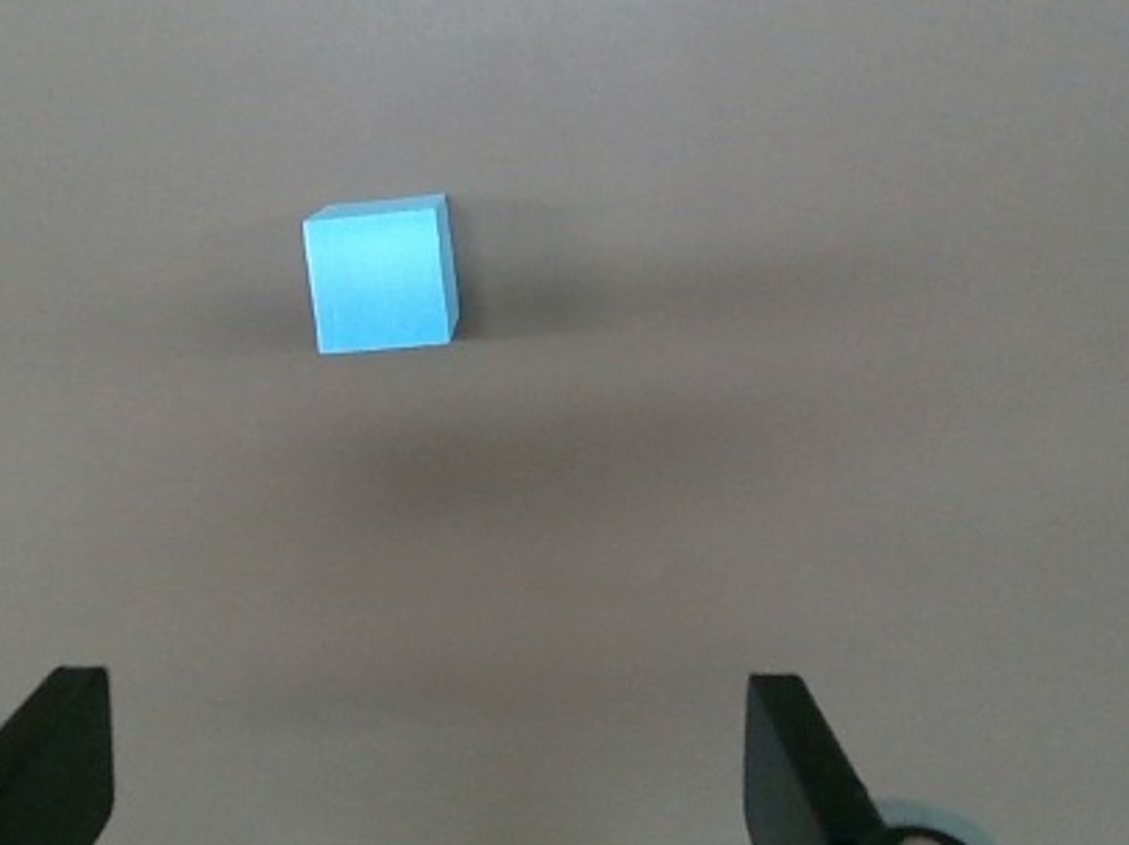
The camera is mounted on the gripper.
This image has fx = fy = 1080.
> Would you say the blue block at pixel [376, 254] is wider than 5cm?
Yes
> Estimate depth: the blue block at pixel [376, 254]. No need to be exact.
Close to 49cm.
